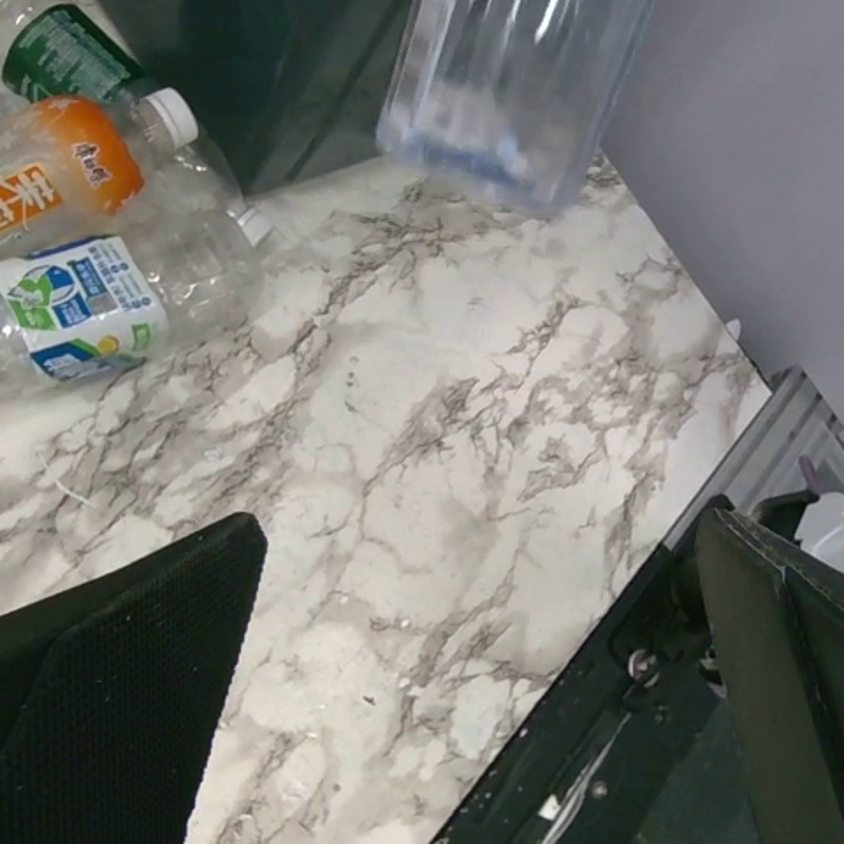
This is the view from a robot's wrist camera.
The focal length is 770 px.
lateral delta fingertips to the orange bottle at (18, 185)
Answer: About 23.9 cm to the left.
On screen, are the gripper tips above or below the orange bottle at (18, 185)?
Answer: The gripper tips appear below the orange bottle at (18, 185) in the picture.
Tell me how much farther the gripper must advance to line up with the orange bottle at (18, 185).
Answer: 25.7 cm from the fingertips.
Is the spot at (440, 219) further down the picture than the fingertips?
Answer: No.
